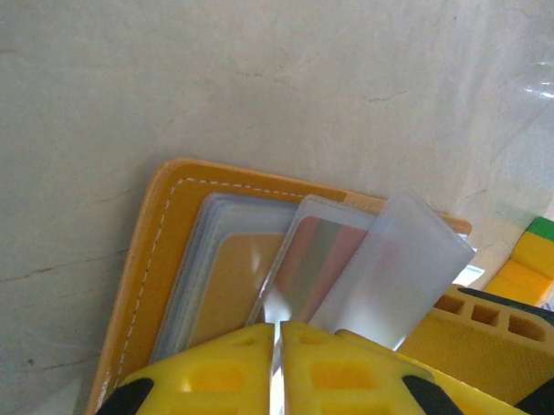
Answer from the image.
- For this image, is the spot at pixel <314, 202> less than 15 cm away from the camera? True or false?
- True.
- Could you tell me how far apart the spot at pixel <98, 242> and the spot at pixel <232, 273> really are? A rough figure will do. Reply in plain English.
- Straight-line distance, the spot at pixel <98, 242> to the spot at pixel <232, 273>: 3 cm.
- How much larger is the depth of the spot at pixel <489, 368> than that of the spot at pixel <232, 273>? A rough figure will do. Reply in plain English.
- Taking the spot at pixel <232, 273> as the reference, the spot at pixel <489, 368> is farther away by 4 cm.
